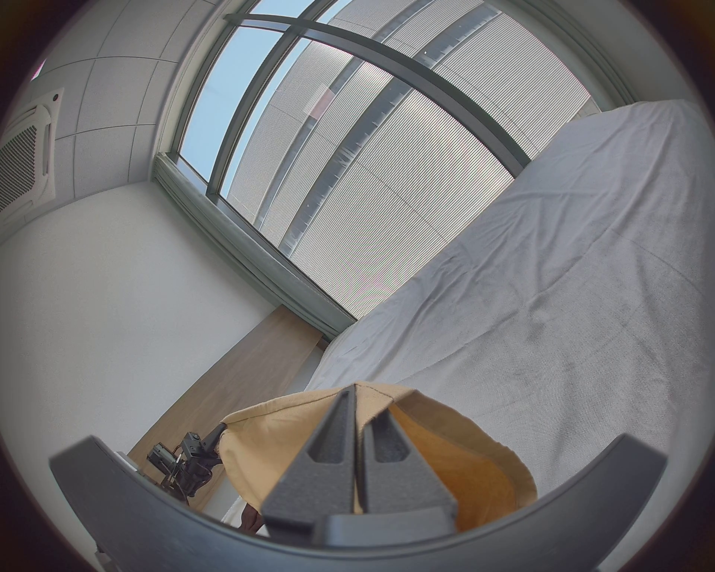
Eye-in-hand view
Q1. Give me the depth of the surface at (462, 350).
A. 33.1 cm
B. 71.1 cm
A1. A. 33.1 cm

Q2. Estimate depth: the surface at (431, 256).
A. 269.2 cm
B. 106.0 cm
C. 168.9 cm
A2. B. 106.0 cm

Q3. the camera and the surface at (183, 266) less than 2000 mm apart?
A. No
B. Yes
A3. B. Yes

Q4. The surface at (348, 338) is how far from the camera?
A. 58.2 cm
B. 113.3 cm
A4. B. 113.3 cm

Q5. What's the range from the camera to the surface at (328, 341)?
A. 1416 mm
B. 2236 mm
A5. A. 1416 mm

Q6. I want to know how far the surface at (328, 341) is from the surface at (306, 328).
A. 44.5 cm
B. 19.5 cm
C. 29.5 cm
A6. B. 19.5 cm

